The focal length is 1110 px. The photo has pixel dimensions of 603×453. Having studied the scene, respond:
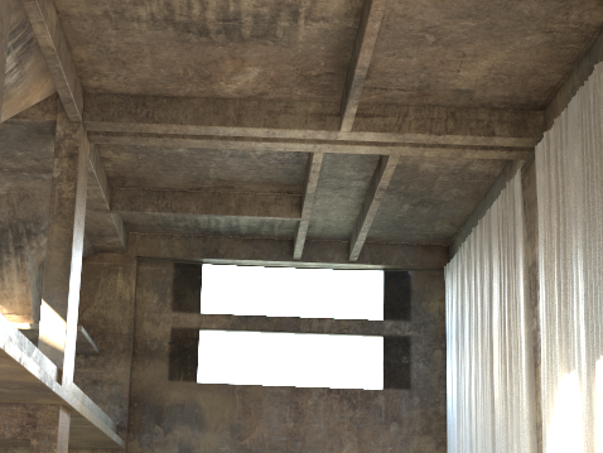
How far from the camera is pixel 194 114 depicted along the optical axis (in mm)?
19545

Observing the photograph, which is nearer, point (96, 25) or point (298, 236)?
point (96, 25)

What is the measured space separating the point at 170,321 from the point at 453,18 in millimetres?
13882

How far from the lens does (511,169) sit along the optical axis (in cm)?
2223

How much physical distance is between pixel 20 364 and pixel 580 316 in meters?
8.19

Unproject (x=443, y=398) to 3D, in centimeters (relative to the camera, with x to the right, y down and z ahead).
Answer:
(356, 433, 2793)

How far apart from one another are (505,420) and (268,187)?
735 centimetres

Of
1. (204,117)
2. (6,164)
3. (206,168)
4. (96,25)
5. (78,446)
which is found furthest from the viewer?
(78,446)

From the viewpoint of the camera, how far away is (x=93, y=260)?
92.1 feet

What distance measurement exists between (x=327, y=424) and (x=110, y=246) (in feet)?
23.0

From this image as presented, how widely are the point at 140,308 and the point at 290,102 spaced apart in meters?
10.2

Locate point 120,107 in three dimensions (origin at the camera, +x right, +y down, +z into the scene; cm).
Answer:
(-319, -208, 1949)

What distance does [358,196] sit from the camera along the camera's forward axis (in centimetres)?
2493

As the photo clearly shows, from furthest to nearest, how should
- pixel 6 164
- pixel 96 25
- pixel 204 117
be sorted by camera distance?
pixel 6 164
pixel 204 117
pixel 96 25

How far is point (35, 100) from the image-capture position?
61.9ft

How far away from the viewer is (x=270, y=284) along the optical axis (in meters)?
57.8

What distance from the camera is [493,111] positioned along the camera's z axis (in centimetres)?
1986

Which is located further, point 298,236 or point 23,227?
point 298,236

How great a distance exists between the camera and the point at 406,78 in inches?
737

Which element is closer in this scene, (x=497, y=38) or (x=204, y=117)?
(x=497, y=38)

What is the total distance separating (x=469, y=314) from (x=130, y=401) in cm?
880

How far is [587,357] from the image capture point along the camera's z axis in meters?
16.1

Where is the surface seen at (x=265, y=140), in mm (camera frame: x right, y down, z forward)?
(-661, -1548, 20196)
